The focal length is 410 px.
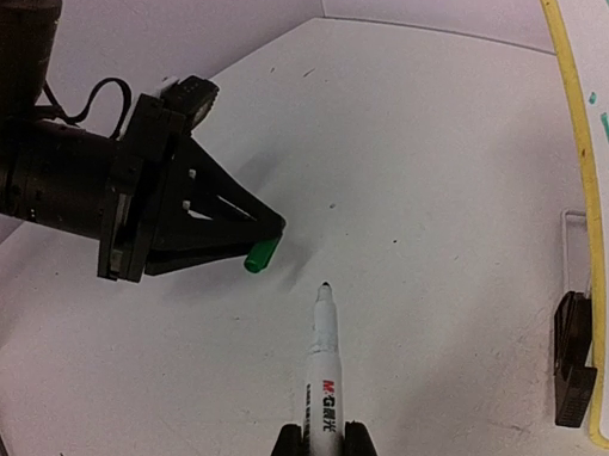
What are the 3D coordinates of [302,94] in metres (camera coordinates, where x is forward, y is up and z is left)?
(0.481, 0.161, 0.003)

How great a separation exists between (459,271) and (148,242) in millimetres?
196

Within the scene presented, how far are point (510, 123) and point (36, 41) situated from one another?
389 mm

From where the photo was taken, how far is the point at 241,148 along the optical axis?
0.43 metres

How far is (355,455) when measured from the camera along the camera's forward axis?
0.243ft

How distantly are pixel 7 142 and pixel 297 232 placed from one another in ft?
0.72

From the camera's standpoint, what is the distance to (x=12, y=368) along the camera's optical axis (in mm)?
291

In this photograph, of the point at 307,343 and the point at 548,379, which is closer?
the point at 548,379

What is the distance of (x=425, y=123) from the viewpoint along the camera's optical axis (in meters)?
0.39

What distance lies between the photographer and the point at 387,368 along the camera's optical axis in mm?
230

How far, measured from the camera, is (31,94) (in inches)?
6.69

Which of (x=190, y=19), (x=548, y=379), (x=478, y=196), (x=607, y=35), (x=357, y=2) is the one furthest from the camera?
(x=357, y=2)

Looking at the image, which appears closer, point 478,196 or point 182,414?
point 182,414

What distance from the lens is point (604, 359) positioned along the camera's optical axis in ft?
0.48

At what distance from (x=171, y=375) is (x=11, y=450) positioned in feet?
0.53

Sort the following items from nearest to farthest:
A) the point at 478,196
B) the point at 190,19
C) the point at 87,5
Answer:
the point at 478,196 → the point at 87,5 → the point at 190,19

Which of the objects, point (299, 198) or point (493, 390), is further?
point (299, 198)

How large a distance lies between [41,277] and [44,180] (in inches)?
9.94

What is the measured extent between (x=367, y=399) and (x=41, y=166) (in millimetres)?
214

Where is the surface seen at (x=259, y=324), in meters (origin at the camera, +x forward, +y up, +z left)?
(0.274, -0.065, 0.031)

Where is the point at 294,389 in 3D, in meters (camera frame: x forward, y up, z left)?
(0.235, -0.097, 0.007)

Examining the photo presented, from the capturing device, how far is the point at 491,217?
0.29 meters

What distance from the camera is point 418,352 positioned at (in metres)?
0.23
